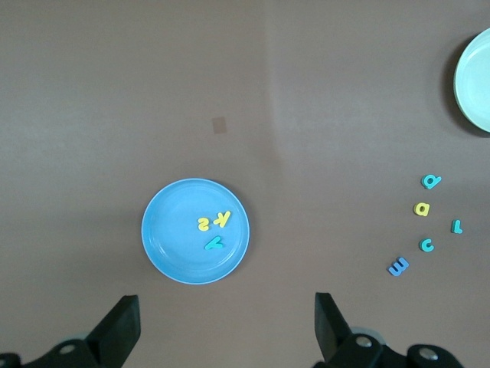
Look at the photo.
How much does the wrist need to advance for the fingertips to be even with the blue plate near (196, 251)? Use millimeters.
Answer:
394 mm
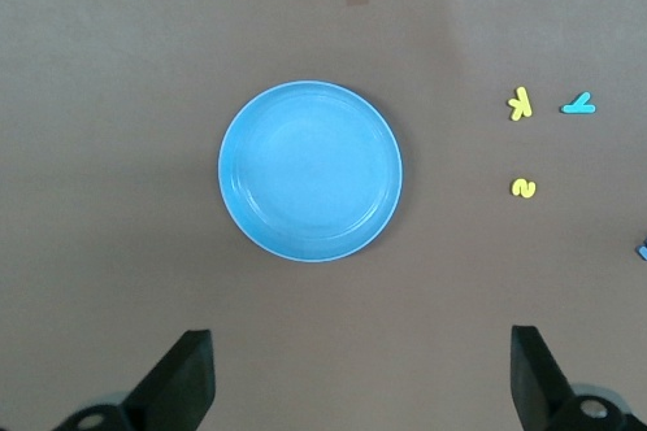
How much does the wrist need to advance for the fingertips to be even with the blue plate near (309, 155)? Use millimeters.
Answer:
395 mm
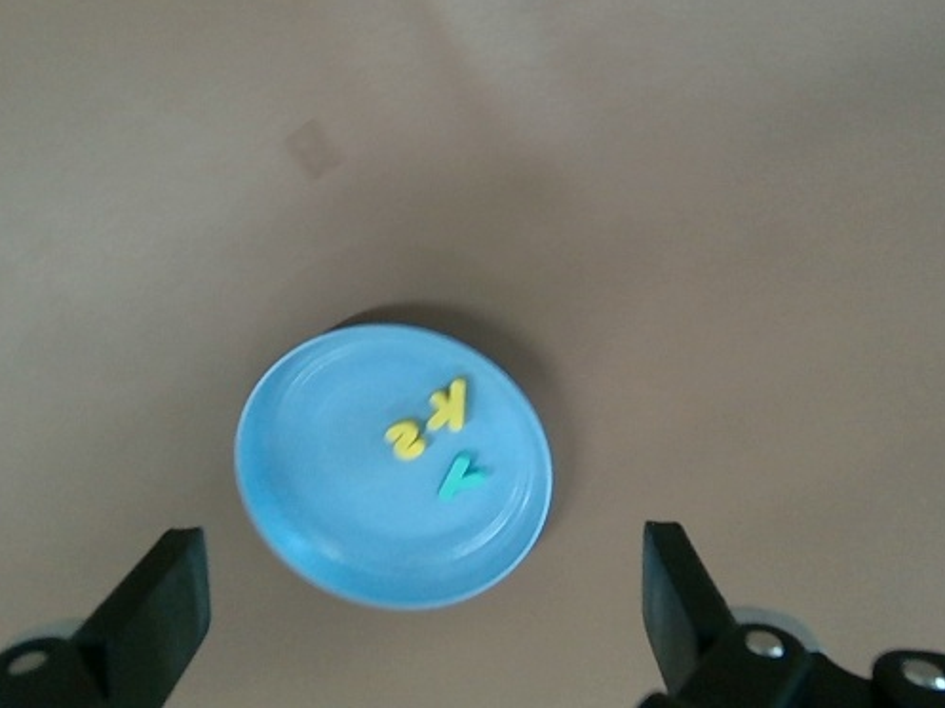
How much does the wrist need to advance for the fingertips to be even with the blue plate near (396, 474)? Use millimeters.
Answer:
302 mm
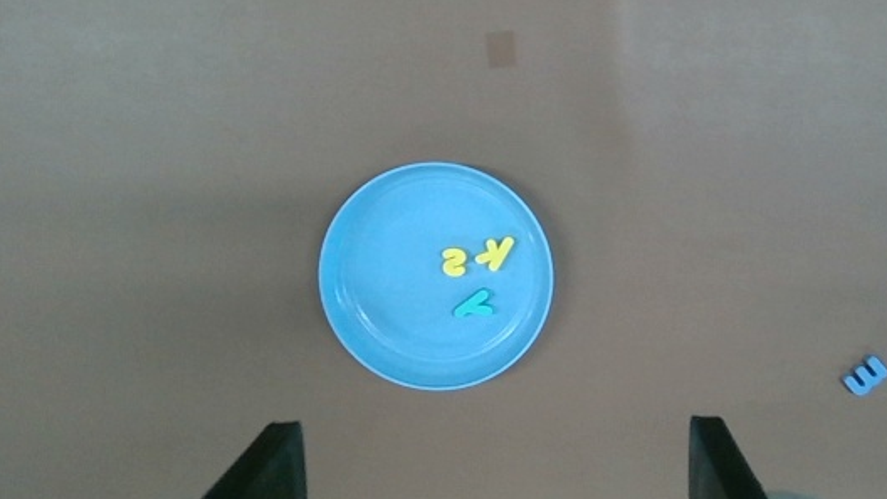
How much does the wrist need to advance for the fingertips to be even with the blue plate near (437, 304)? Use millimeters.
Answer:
402 mm
